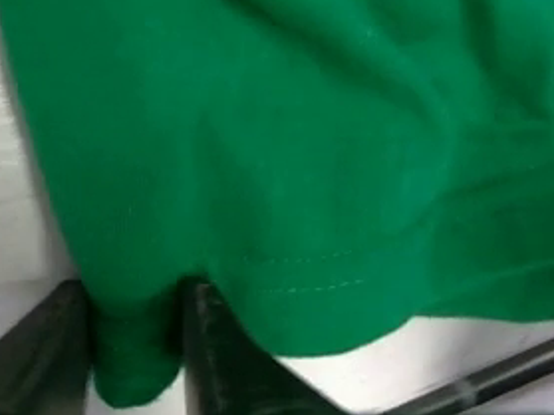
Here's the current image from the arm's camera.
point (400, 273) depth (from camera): 17 centimetres.
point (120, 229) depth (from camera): 14 centimetres.
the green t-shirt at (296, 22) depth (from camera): 14 centimetres.
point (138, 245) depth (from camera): 14 centimetres.
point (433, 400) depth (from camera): 22 centimetres.
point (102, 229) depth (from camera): 14 centimetres.
